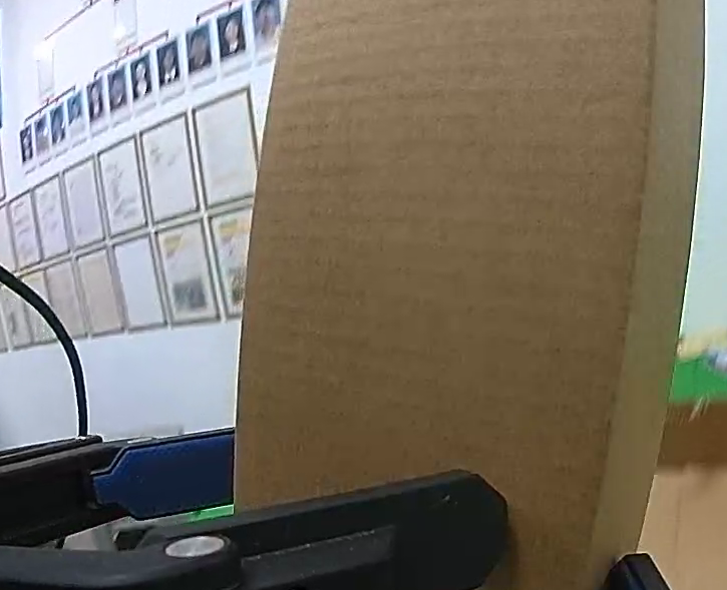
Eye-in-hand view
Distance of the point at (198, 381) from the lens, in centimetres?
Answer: About 212.8 centimetres.
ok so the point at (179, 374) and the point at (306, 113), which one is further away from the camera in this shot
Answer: The farther one is the point at (179, 374).
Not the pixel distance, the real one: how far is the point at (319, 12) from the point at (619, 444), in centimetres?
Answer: ~10.5 centimetres
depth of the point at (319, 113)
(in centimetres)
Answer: I'd say 12.3 centimetres.
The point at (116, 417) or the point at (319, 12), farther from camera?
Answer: The farther one is the point at (116, 417).
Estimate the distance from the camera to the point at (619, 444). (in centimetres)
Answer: Roughly 9.1 centimetres from the viewpoint.
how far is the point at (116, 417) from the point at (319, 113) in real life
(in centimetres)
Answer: My estimate is 256.7 centimetres.
